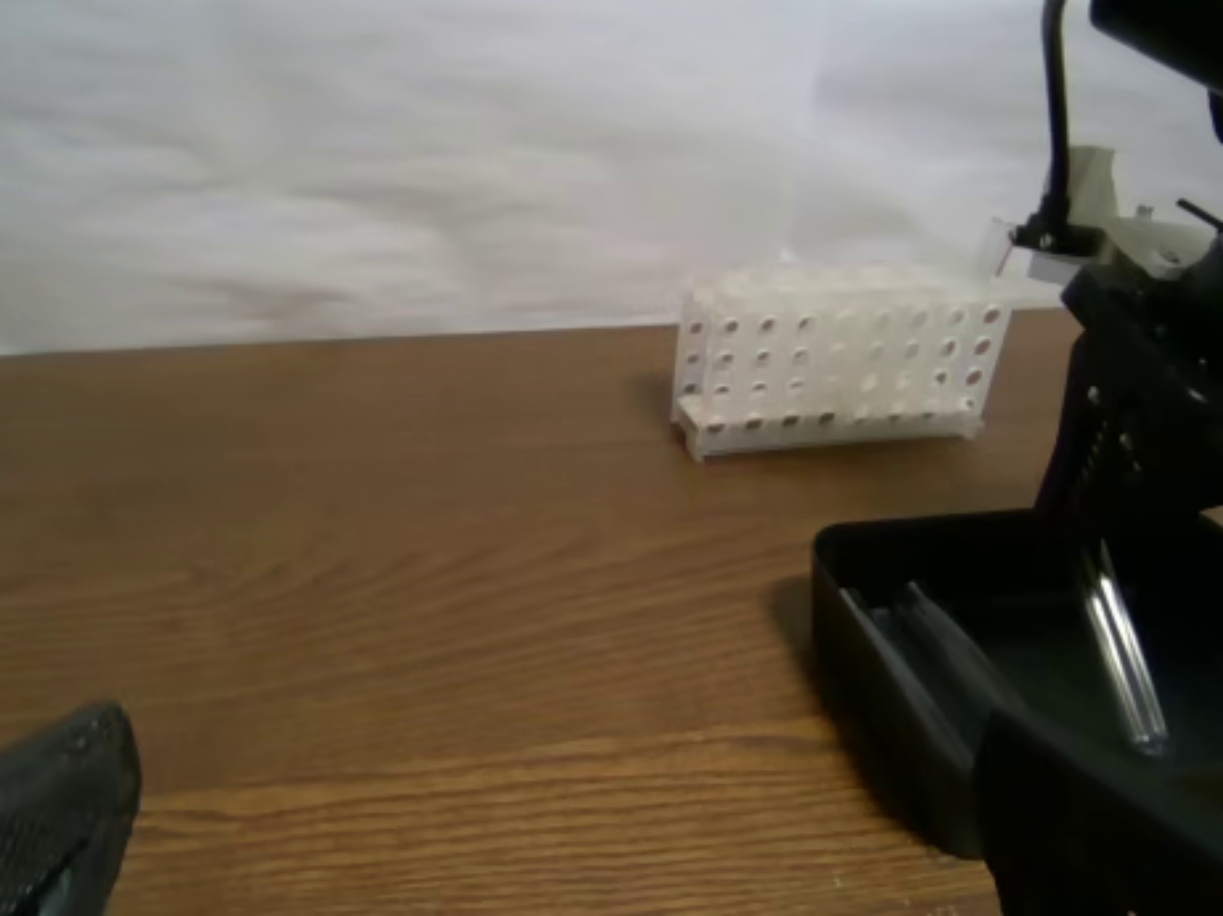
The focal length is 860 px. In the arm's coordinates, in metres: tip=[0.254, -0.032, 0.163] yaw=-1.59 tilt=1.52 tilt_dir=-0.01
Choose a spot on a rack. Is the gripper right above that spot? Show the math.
Rack: pixel (845, 361)
Where the gripper would land: below the image
Offset right in the image ≈ 0.154 m
Offset up in the image ≈ 0.376 m
Image right, in the arm's axes = (cos(yaw), sin(yaw)) = (cos(-1.59), sin(-1.59)) = (-0.019, -1.000)
Image up, in the arm's axes = (-sin(yaw), cos(yaw)) = (1.000, -0.019)
Move = offset right * image right + offset up * image up = 0.154 * (-0.019, -1.000) + 0.376 * (1.000, -0.019) = (0.373, -0.161) m
Goal = tip + move = (0.254, -0.032) + (0.373, -0.161) = (0.627, -0.193) m
Length of the move = sqrt(0.373^2 + (-0.161)^2) = 0.406 m
Lined up (within 0.02 m)? 0.406 >= 0.02, so no
